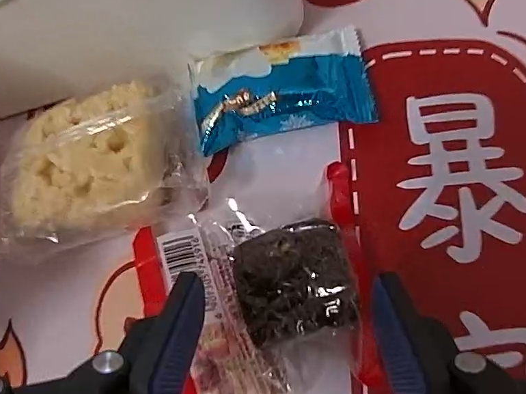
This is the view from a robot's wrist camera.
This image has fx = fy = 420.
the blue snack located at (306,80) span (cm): 6.9
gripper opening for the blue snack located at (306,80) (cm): 3.6
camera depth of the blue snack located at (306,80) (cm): 15.7
